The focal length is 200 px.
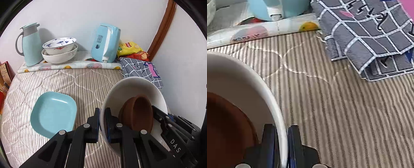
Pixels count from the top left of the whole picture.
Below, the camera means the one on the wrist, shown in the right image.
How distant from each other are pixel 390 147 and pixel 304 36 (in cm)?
26.1

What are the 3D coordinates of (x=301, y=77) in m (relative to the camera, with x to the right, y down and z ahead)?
(-0.015, -0.011, 0.330)

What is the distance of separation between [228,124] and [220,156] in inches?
0.83

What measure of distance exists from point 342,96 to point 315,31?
164 mm

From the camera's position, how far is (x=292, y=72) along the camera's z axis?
0.34 m

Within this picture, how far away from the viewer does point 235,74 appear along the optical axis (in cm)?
11.9

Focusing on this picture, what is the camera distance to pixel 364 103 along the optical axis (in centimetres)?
29.5

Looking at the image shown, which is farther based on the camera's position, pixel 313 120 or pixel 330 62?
pixel 330 62

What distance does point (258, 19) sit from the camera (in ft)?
1.40

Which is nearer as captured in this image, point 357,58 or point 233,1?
point 357,58

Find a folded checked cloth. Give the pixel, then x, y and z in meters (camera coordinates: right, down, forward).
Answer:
(386, 28), at (0.145, -0.102, 0.341)

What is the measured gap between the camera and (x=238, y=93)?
0.13 metres

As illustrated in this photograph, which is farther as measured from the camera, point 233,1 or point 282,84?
point 233,1

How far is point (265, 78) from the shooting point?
1.092 feet

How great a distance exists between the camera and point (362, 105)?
0.29 meters

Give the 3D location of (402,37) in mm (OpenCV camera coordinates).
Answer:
(173, -84, 333)

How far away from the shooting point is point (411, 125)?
0.874ft

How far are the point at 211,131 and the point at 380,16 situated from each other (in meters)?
0.35
